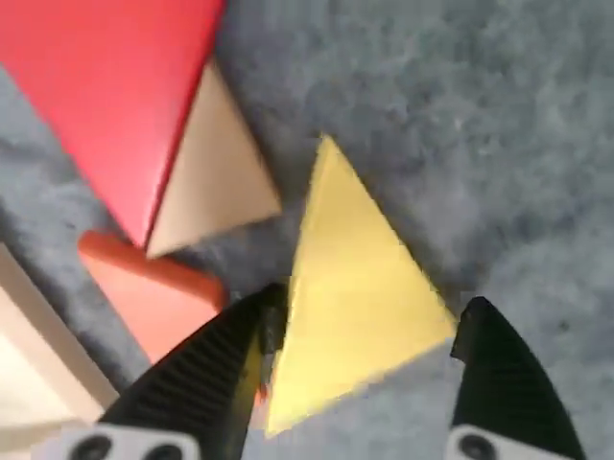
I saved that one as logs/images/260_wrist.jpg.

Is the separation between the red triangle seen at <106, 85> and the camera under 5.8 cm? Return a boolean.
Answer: false
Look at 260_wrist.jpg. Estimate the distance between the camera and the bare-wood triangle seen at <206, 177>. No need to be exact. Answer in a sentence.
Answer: By my estimate, the bare-wood triangle seen at <206, 177> is 9 cm from the camera.
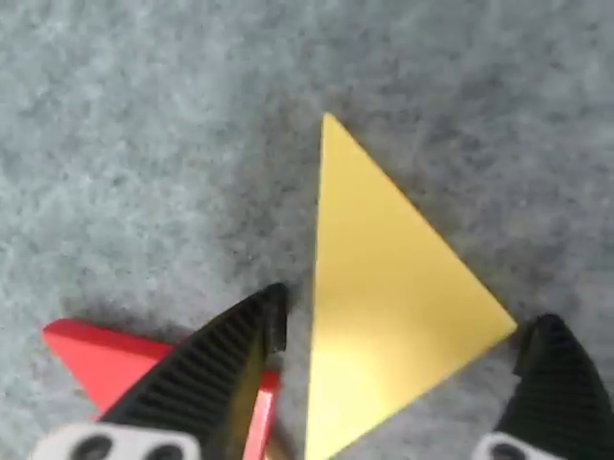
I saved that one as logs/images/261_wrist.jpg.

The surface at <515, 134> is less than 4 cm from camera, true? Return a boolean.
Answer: false
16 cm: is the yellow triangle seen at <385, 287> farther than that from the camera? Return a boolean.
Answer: false
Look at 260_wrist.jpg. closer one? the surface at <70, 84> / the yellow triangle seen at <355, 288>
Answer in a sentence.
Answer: Of the two, the surface at <70, 84> and the yellow triangle seen at <355, 288>, the one nearest the camera is the surface at <70, 84>.
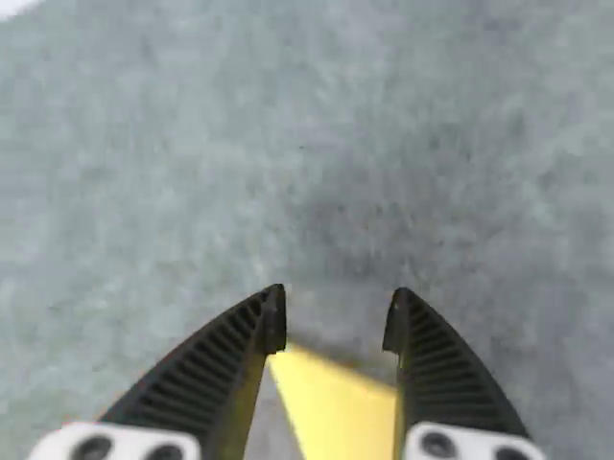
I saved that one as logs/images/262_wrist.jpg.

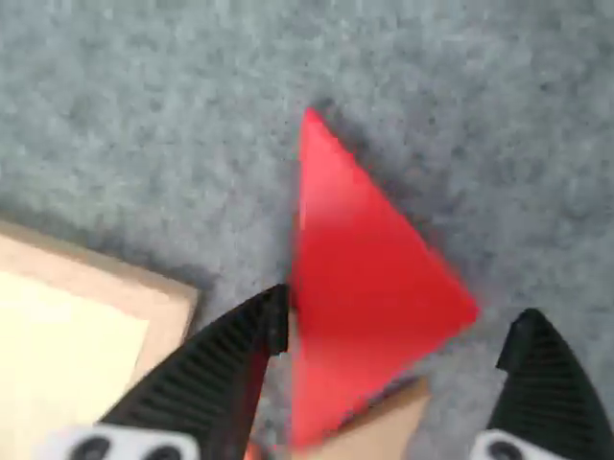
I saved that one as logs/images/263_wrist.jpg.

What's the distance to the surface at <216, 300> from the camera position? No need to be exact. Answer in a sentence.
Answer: The distance from the camera to the surface at <216, 300> is 12 cm.
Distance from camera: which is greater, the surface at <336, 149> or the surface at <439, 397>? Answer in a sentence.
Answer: Of the surface at <336, 149> and the surface at <439, 397>, the more remote from the camera is the surface at <439, 397>.
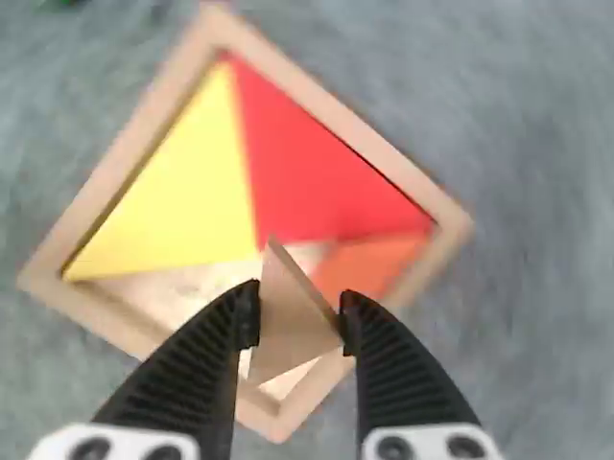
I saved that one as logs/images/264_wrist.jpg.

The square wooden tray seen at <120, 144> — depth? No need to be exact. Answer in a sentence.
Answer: From the lens, the square wooden tray seen at <120, 144> is about 15 cm away.
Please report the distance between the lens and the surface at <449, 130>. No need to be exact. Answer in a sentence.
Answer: The surface at <449, 130> has a depth from the camera of 17 cm.
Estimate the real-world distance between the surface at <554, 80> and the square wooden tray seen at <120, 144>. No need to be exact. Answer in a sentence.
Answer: The surface at <554, 80> and the square wooden tray seen at <120, 144> are 17 cm apart.
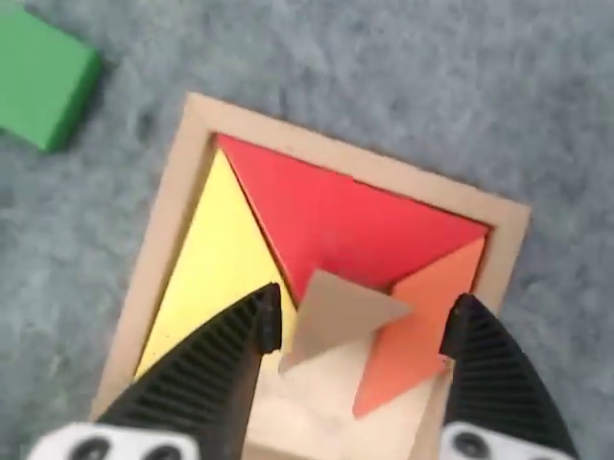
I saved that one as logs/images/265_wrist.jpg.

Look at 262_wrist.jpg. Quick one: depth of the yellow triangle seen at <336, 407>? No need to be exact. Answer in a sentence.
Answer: Along the camera's viewing axis, the yellow triangle seen at <336, 407> is 15 cm out.
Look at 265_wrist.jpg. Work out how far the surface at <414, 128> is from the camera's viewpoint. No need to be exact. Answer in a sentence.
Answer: By my estimate, the surface at <414, 128> is 15 cm from the camera.
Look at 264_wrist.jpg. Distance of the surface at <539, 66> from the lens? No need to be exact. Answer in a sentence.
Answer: Relative to the camera, the surface at <539, 66> sits at a depth of 17 cm.
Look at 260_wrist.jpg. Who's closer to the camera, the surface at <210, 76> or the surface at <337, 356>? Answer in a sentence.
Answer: Of the surface at <210, 76> and the surface at <337, 356>, the shallower in depth is the surface at <210, 76>.
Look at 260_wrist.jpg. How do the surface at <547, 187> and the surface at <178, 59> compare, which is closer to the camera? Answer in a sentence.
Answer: Of the surface at <547, 187> and the surface at <178, 59>, the lower depth value goes to the surface at <178, 59>.
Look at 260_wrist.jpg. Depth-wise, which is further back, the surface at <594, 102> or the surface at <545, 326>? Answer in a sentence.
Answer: Of the pair the surface at <594, 102> and the surface at <545, 326>, the one farther out is the surface at <545, 326>.
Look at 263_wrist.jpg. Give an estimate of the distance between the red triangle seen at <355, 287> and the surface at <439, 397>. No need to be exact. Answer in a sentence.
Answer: The distance from the red triangle seen at <355, 287> to the surface at <439, 397> is 5 cm.
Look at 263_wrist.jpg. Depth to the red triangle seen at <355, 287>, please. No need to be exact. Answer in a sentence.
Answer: The red triangle seen at <355, 287> sits 11 cm from the camera.
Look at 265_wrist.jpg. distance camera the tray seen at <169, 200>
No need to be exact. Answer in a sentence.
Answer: Along the camera's viewing axis, the tray seen at <169, 200> is 14 cm out.
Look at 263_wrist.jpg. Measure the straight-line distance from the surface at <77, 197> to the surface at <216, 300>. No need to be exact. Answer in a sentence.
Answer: The straight-line distance between the surface at <77, 197> and the surface at <216, 300> is 5 cm.
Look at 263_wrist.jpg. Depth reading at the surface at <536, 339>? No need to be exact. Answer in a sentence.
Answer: In camera coordinates, the surface at <536, 339> has a depth of 10 cm.
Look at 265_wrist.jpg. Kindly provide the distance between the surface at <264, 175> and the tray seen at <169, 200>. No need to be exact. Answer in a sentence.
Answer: Measured point to point, the surface at <264, 175> and the tray seen at <169, 200> are 3 cm apart.
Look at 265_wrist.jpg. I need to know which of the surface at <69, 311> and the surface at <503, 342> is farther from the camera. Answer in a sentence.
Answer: Of the surface at <69, 311> and the surface at <503, 342>, the one sitting further away is the surface at <69, 311>.
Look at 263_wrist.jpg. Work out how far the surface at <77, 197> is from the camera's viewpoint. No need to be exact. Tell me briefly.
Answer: The scene depth at the surface at <77, 197> is 12 cm.
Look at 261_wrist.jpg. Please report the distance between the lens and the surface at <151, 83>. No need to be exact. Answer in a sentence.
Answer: The distance between the lens and the surface at <151, 83> is 10 cm.
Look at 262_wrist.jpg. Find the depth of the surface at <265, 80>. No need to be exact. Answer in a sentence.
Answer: The distance between the camera and the surface at <265, 80> comes out to 18 cm.
